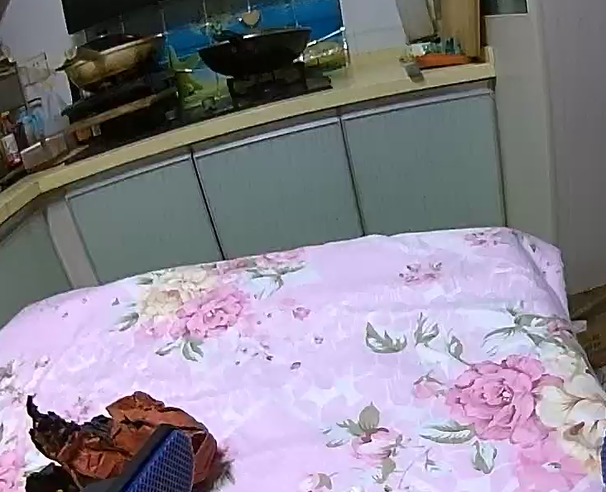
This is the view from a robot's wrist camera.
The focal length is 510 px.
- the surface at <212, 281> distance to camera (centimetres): 55.5
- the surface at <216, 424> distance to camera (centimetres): 35.7
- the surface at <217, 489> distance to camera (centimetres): 29.8
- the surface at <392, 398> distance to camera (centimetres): 33.1
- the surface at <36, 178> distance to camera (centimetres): 126.1
